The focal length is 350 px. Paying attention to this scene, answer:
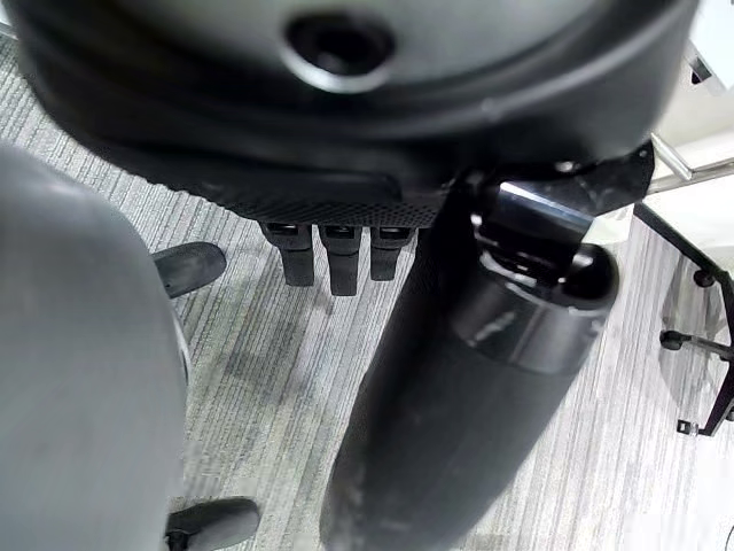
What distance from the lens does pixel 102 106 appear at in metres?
0.050

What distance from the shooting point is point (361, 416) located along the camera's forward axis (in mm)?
76

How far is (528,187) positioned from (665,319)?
132.2cm

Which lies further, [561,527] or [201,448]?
[561,527]

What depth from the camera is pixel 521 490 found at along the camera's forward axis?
2.643ft

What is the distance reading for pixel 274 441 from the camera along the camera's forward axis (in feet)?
1.877

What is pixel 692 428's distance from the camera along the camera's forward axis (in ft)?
3.542

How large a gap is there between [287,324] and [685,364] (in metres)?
1.259

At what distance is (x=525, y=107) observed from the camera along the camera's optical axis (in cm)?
4.7

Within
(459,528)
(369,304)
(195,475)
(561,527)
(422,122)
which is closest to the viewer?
(422,122)

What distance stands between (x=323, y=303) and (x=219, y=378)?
0.658 feet

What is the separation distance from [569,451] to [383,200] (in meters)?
1.029

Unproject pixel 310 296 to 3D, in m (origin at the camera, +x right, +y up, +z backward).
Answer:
(-0.127, -0.014, -0.601)

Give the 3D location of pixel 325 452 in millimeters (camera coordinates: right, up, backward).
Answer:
(-102, -287, -608)

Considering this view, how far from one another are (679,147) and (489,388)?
0.949 metres

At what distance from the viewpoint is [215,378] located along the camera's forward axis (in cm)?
53.5

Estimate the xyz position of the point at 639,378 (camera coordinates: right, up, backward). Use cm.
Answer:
(74.4, -25.9, -100.8)

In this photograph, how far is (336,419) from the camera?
24.39 inches

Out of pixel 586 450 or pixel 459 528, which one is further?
pixel 586 450

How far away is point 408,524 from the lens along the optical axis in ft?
0.232

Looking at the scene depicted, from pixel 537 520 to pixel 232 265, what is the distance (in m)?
0.890

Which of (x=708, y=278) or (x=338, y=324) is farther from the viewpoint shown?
(x=708, y=278)

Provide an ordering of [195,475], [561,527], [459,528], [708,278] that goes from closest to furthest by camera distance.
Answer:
[459,528] < [195,475] < [561,527] < [708,278]
